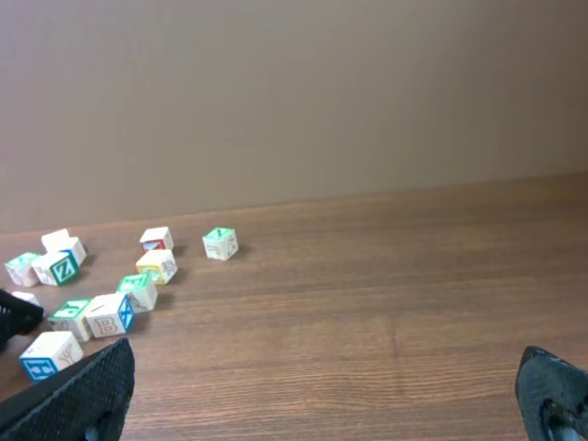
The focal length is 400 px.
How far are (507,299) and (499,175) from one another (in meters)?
0.314

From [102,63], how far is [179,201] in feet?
0.713

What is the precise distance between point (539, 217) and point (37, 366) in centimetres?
57.2

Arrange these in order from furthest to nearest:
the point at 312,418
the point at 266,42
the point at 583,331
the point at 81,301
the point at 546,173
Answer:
the point at 546,173 → the point at 266,42 → the point at 81,301 → the point at 583,331 → the point at 312,418

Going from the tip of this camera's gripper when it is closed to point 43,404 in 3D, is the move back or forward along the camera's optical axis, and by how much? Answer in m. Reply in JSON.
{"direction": "back", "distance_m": 0.025}

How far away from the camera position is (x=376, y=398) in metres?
0.293

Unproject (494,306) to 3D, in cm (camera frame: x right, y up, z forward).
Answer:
(19.0, -8.2, 36.2)

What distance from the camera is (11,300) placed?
388mm

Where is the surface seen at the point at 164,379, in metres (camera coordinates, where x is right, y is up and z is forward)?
(-0.108, -0.134, 0.343)

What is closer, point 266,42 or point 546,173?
point 266,42

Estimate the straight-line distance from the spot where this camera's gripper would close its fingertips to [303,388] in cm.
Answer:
23.8

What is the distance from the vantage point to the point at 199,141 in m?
0.597

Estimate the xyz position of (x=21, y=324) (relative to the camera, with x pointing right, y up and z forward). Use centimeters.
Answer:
(-26.0, -9.9, 39.9)

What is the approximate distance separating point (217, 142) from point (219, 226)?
123 mm

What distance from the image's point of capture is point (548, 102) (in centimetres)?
56.0

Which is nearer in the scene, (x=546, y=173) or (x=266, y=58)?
(x=266, y=58)

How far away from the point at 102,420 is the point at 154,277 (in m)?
0.399

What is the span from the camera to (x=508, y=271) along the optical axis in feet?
1.332

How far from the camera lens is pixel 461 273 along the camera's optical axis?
413 mm

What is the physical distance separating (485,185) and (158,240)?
48.7 cm

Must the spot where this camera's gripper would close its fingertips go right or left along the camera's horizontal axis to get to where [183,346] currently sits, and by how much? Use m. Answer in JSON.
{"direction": "left", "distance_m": 0.109}

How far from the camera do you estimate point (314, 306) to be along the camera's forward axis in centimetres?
39.9

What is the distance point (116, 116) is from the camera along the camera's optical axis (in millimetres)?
583

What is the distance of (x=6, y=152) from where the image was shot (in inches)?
24.01

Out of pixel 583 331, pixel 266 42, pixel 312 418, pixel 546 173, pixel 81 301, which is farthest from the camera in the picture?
pixel 546 173

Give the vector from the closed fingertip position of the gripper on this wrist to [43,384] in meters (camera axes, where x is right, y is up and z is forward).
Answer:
(-0.052, 0.005, -0.020)

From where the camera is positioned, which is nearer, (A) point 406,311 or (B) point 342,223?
(A) point 406,311
